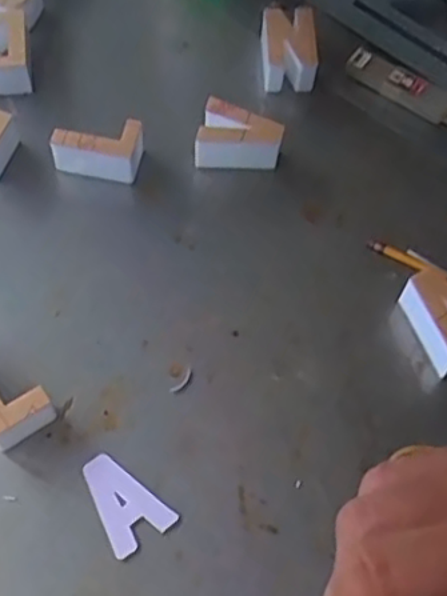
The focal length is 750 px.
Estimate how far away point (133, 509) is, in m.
0.62
